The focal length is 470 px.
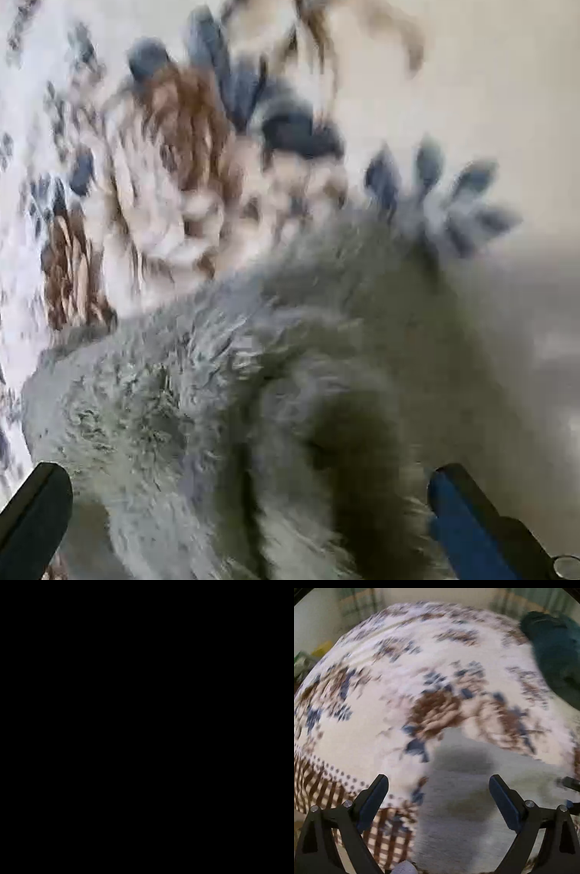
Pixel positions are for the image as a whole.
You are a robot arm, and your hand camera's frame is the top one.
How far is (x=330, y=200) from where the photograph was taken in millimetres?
201

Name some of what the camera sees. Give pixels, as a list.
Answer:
- cloth (329, 9)
- pants (253, 469)

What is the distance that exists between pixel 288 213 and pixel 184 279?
91 mm

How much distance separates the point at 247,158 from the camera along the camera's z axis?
0.771ft

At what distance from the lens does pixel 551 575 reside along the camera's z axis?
61 mm

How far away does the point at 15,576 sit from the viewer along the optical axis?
2.53 inches

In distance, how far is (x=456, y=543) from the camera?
3.38 inches

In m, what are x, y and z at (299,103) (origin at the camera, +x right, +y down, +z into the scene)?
(0.006, -0.086, 0.206)

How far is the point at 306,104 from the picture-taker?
20.3 centimetres

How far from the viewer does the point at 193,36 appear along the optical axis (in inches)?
10.39

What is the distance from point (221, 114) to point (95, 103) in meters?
0.18

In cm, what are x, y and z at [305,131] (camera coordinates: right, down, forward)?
(0.8, -7.2, 20.6)

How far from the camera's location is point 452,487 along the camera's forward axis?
0.09 metres
